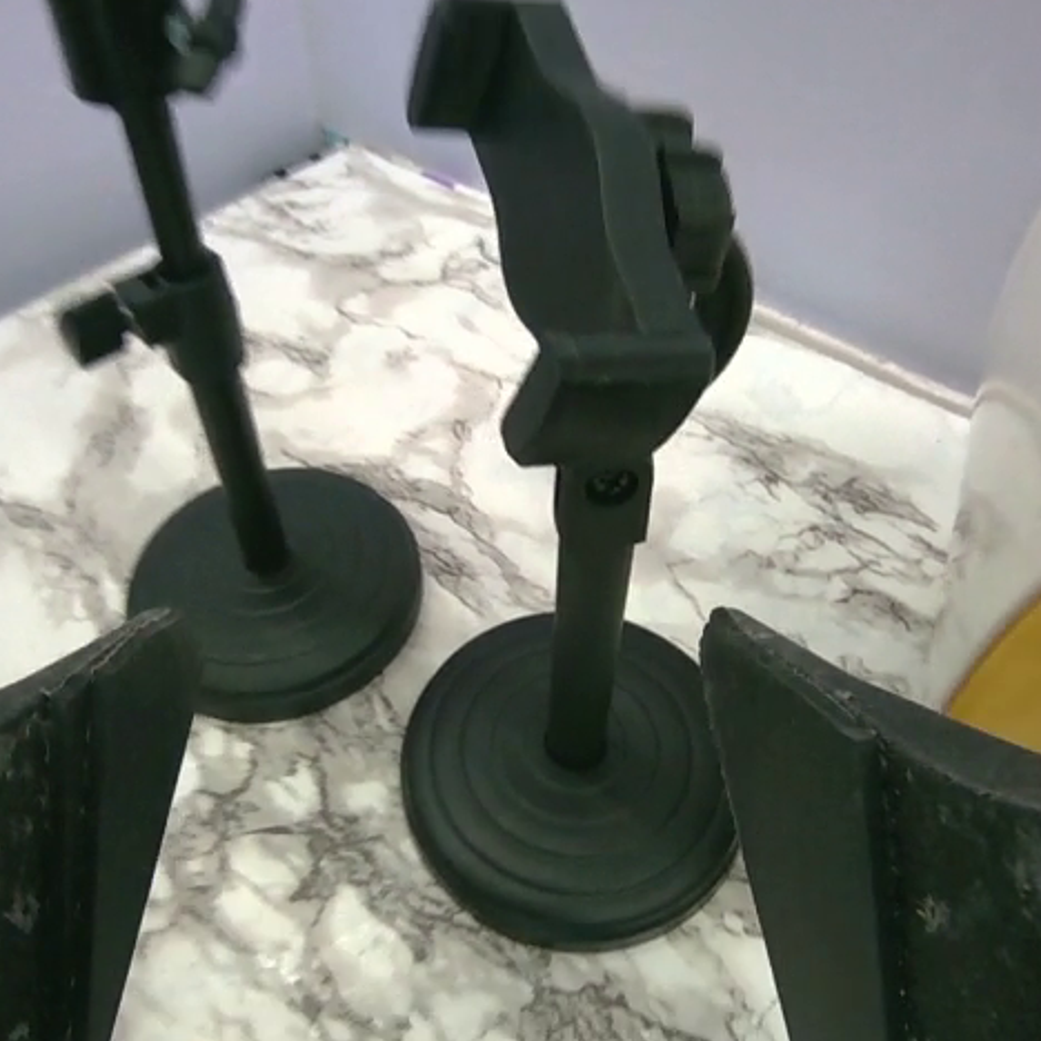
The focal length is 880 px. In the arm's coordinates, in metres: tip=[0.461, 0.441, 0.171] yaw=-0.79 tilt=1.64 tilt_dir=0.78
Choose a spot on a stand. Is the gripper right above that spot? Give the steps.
Stand: at (563, 786)
Going straight down, the gripper lands at: (469, 939)
Error right in the image ≈ 0.030 m
Error up in the image ≈ 0.038 m
Image right, in the arm's axes = (cos(yaw), sin(yaw)) = (cos(-0.79), sin(-0.79)) = (0.704, -0.710)
Image up, in the arm's axes = (-sin(yaw), cos(yaw)) = (0.710, 0.704)
Move = error right * image right + error up * image up = 0.030 * (0.704, -0.710) + 0.038 * (0.710, 0.704) = (0.048, 0.005) m
Goal = tip + move = (0.461, 0.441) + (0.048, 0.005) = (0.509, 0.446) m
Distance to move = sqrt(0.048^2 + 0.005^2) = 0.048 m
Lined up (within 0.02 m)? 0.048 >= 0.02, so no
